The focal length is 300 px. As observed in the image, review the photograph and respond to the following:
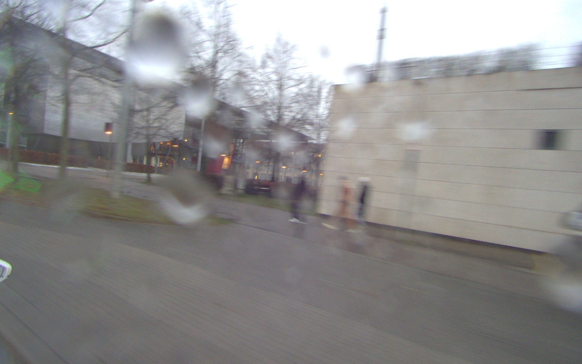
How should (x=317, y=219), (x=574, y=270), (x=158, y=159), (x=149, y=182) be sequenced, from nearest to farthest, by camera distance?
(x=574, y=270)
(x=317, y=219)
(x=149, y=182)
(x=158, y=159)

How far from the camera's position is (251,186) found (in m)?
21.1

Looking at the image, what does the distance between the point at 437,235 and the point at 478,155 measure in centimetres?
295

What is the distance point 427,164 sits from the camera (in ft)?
35.6

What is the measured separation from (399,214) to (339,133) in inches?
160

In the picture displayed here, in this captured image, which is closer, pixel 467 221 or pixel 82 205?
pixel 82 205

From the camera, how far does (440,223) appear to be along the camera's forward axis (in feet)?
34.6

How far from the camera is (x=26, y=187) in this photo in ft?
34.0

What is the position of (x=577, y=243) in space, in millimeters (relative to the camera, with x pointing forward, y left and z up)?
(7732, -7381, -1316)

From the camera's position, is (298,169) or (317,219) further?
(298,169)

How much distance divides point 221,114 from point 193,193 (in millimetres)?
4741

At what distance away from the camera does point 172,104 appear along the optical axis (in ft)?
51.9

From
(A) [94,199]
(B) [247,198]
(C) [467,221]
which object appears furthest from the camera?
(B) [247,198]

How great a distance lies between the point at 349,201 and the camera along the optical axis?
936 centimetres

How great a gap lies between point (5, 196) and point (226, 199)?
8464mm

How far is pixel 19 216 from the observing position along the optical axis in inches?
258

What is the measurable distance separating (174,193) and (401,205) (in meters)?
11.3

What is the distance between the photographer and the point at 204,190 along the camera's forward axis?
17.5 metres

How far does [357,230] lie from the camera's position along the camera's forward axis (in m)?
9.48

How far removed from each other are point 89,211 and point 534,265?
1119cm

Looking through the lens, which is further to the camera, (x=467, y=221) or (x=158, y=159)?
(x=158, y=159)

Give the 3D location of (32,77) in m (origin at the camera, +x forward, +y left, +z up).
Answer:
(10.95, 9.50, 3.98)

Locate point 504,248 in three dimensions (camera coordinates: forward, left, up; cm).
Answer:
(958, -679, -181)
